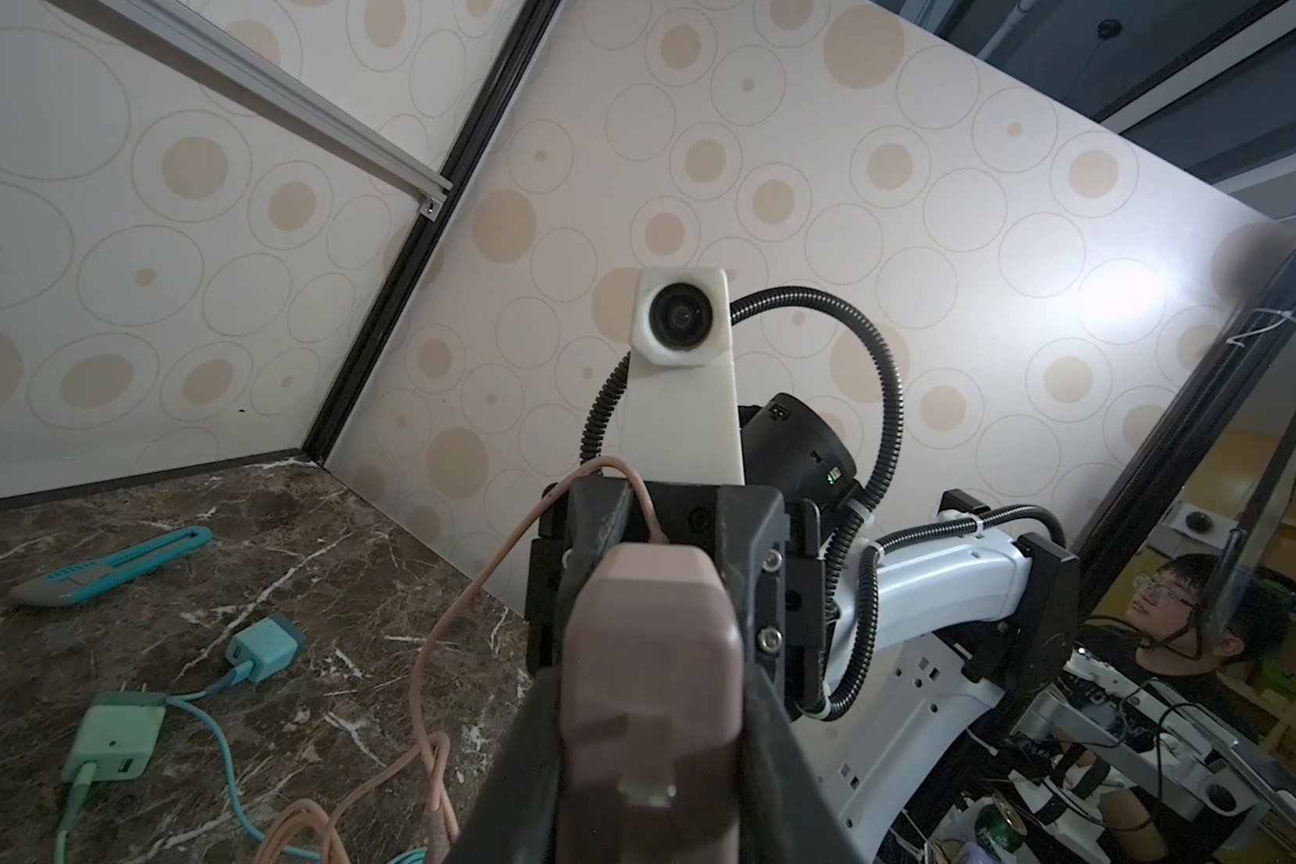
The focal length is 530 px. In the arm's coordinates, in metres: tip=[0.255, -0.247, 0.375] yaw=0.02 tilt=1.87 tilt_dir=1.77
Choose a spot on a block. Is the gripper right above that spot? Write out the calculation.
Block: pixel (652, 657)
Spot straight below the gripper: (639, 697)
Error right in the image ≈ -0.006 m (measured in the arm's xy plane; from this camera angle, the point appears right of the landing spot)
Error up in the image ≈ -0.014 m (measured in the arm's xy plane; from this camera angle, the point appears above the landing spot)
Image right, in the arm's axes = (cos(yaw), sin(yaw)) = (cos(0.02), sin(0.02)) = (1.000, 0.020)
Image up, in the arm's axes = (-sin(yaw), cos(yaw)) = (-0.020, 1.000)
Move = error right · image right + error up · image up = -0.006 · (1.000, 0.020) + (-0.014) · (-0.020, 1.000) = (-0.006, -0.014) m
Target = tip + move = (0.255, -0.247) + (-0.006, -0.014) = (0.249, -0.261) m
Distance to move = √((-0.006)² + (-0.014)²) = 0.015 m
Lined up (within 0.02 m)? 0.015 < 0.02, so yes
